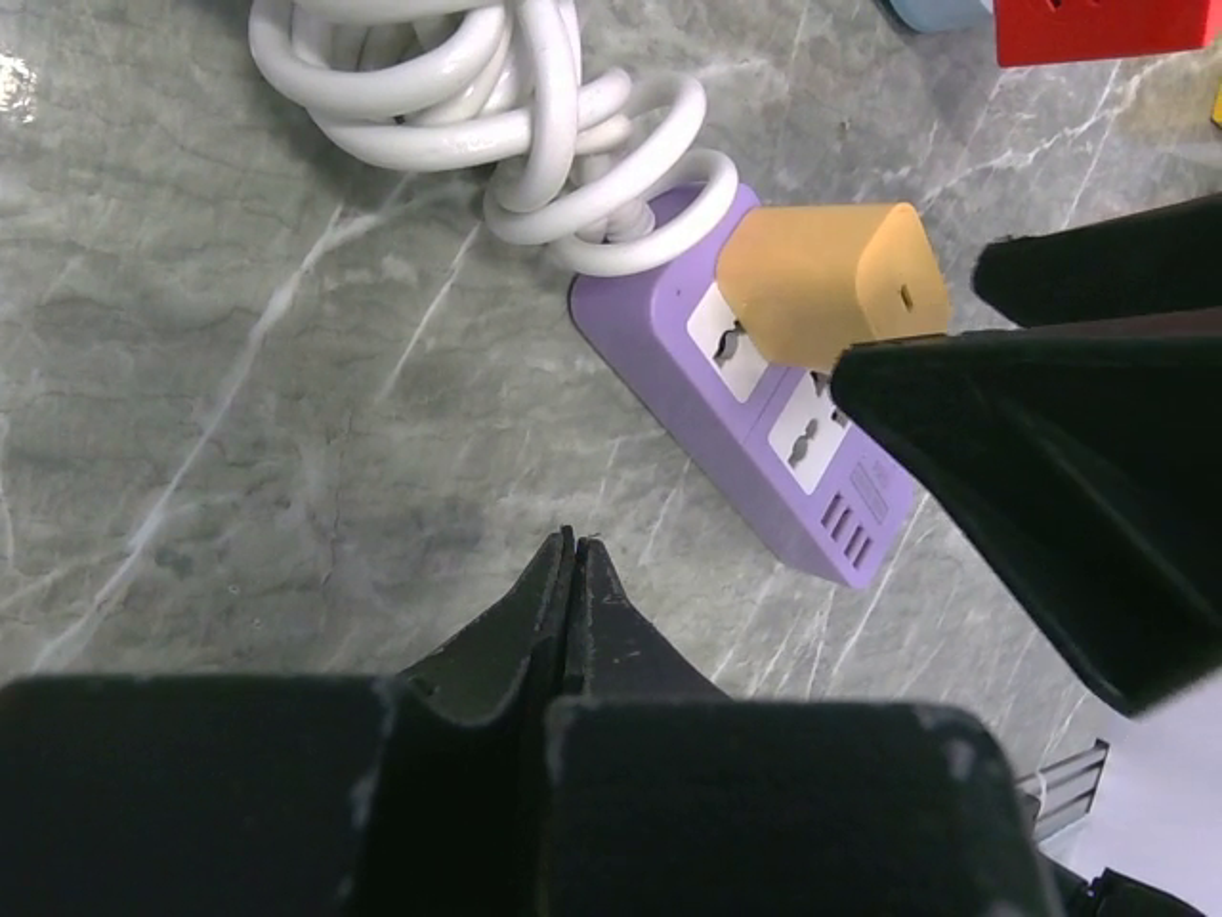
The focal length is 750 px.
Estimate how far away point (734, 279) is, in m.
0.186
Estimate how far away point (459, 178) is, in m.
0.176
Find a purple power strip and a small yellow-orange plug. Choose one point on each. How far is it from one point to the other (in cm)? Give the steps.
Purple power strip: at (833, 533), depth ≈ 25.4 cm
Small yellow-orange plug: at (816, 281), depth ≈ 16.7 cm
Offset across the image ≈ 7.1 cm
Depth offset = 25.4 - 16.7 = 8.7 cm
Distance = sqrt(offset across the image^2 + depth offset^2) = sqrt(7.1^2 + 8.7^2) = 11.2 cm
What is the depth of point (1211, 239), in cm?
15.4
